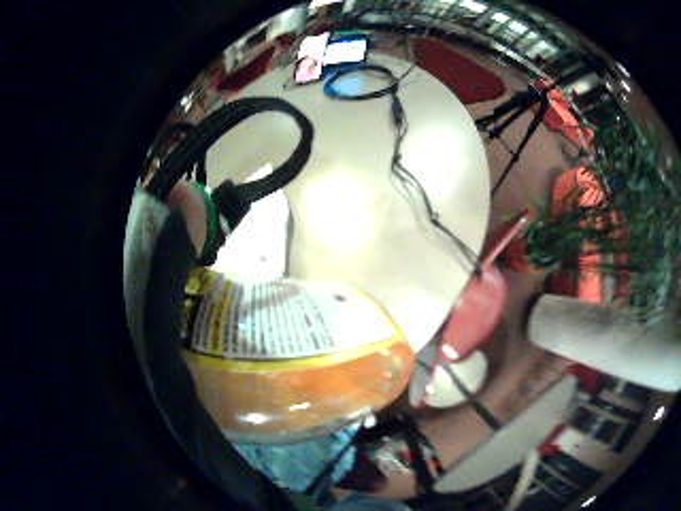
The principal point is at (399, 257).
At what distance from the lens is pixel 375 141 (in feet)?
0.810

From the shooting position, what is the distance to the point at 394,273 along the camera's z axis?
24.0 centimetres

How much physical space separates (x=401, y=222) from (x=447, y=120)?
251 mm

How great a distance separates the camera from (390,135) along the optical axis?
251 millimetres

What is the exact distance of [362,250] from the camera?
236 mm

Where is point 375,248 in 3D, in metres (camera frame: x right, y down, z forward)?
(-0.033, -0.013, 0.239)

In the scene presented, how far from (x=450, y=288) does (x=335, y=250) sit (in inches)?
6.82

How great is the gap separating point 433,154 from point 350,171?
143mm

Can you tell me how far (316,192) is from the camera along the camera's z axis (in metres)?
0.230

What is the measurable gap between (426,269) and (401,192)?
0.390 feet

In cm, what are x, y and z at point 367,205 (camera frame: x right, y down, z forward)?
(-4.6, -7.5, 24.1)

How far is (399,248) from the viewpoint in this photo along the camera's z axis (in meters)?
0.243

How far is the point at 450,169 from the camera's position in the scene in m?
0.266

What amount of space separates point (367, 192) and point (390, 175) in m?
0.046

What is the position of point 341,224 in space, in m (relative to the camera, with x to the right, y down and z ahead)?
(-0.081, -0.046, 0.234)

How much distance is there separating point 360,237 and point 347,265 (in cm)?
4.2

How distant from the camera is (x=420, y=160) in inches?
10.18

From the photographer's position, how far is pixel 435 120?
0.268m
